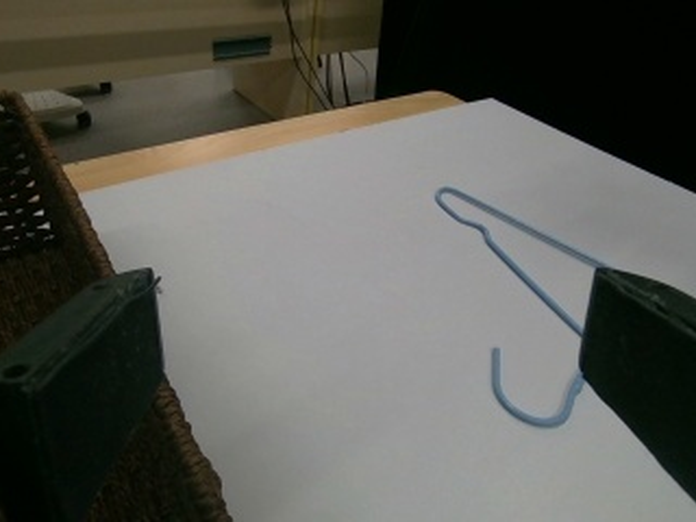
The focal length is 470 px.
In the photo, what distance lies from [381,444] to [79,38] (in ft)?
4.546

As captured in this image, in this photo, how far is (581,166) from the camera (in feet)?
1.888

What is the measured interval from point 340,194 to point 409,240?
89 mm

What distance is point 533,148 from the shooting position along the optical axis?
0.600 meters

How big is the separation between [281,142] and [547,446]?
427mm

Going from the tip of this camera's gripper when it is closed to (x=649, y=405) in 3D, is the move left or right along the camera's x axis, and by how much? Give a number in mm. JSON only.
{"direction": "right", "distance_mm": 47}

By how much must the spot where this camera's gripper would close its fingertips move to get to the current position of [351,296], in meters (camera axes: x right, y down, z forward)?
(-0.001, 0.019, 0.241)

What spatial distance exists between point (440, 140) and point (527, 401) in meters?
0.370

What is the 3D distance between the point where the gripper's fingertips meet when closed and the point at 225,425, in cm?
18.5

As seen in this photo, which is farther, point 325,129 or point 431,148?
point 325,129

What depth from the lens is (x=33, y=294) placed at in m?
0.308

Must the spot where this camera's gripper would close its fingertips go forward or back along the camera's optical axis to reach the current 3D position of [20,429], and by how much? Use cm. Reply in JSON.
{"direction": "back", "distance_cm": 5.9}

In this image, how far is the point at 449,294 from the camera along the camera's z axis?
37.1 cm

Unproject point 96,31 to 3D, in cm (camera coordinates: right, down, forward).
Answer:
(-67.8, -62.0, 123.0)

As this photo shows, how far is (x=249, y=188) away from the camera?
0.452 metres

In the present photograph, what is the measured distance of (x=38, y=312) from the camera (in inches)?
11.68

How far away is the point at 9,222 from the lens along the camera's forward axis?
322mm

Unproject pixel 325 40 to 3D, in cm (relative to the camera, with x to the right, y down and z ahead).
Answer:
(-8.2, -77.3, 164.5)

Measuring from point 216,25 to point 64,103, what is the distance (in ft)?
2.077

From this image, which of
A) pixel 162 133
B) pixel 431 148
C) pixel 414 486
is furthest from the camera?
pixel 162 133

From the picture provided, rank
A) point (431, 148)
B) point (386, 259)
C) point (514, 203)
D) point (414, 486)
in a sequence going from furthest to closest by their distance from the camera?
point (431, 148), point (514, 203), point (386, 259), point (414, 486)

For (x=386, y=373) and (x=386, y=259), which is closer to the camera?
(x=386, y=373)

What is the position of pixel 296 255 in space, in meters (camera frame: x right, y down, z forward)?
(-0.042, -0.004, 0.384)

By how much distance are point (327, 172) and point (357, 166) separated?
0.127 feet

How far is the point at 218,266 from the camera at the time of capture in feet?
1.184

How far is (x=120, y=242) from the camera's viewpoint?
1.207 ft
